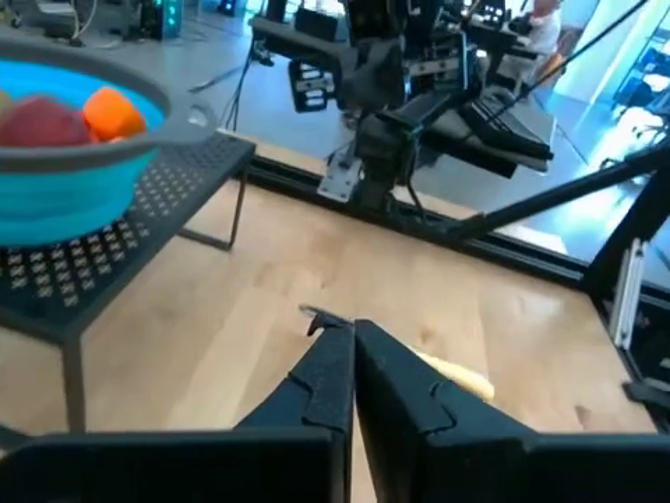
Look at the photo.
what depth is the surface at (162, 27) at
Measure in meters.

4.181

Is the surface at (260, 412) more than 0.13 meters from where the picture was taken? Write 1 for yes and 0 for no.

0

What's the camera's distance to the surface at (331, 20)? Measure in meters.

1.093

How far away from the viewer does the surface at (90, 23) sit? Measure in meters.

3.881

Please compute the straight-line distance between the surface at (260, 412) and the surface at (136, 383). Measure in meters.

0.344

